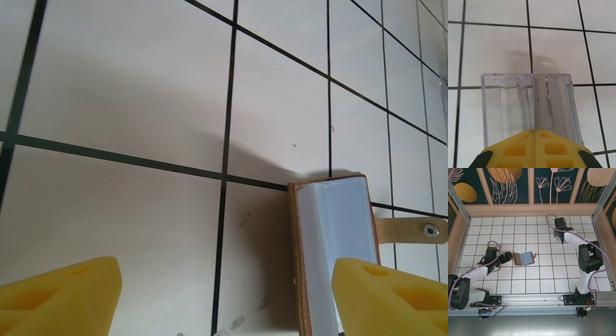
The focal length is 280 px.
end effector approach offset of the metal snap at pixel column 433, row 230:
4.1 inches.
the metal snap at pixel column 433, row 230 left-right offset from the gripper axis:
6.4 inches right.
